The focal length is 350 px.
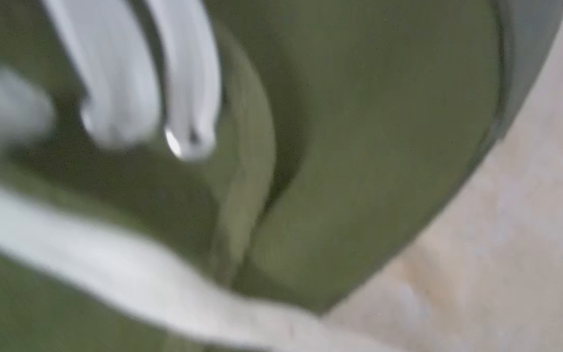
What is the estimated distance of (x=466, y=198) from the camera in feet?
0.350

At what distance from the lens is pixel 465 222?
0.105 m

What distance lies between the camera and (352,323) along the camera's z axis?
0.324 feet

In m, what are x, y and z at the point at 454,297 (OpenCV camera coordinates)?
(0.054, 0.035, 0.101)

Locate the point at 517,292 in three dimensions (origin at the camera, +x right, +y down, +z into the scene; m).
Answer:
(0.076, 0.034, 0.102)

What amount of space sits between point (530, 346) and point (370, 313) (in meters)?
0.053

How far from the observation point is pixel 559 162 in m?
0.110

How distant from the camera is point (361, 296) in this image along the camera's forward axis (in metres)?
0.100

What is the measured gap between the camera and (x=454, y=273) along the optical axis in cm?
10.2

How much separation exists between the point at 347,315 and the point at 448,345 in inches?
1.30

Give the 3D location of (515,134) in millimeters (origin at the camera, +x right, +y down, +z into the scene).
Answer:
(77, -12, 111)

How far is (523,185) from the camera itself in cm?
10.8

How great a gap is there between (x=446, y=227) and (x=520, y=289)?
0.101 ft

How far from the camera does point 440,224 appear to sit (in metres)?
0.105

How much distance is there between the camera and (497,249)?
10.4cm
